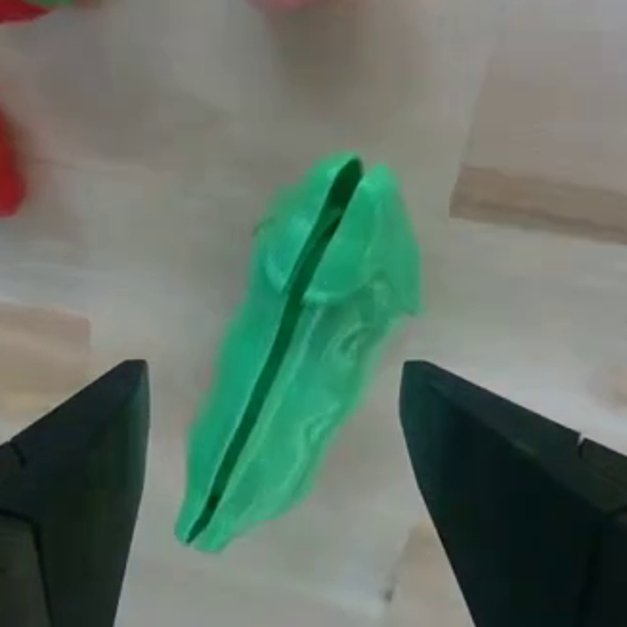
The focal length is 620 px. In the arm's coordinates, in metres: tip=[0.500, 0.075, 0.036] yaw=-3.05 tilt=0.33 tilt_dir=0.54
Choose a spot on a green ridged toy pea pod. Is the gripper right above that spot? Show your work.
Green ridged toy pea pod: at (302, 345)
Spot straight below the gripper: (302, 367)
Offset right in the image ≈ 0.000 m
Offset up in the image ≈ 0.005 m
Image right, in the arm's axes = (cos(yaw), sin(yaw)) = (cos(-3.05), sin(-3.05)) = (-0.996, -0.091)
Image up, in the arm's axes = (-sin(yaw), cos(yaw)) = (0.091, -0.996)
Move = offset right * image right + offset up * image up = 0.000 * (-0.996, -0.091) + 0.005 * (0.091, -0.996) = (0.000, -0.005) m
New position = tip + move = (0.500, 0.075) + (0.000, -0.005) = (0.500, 0.070) m
Length of the move = sqrt(0.000^2 + (-0.005)^2) = 0.005 m
Lined up (within 0.02 m)? 0.005 < 0.02, so yes
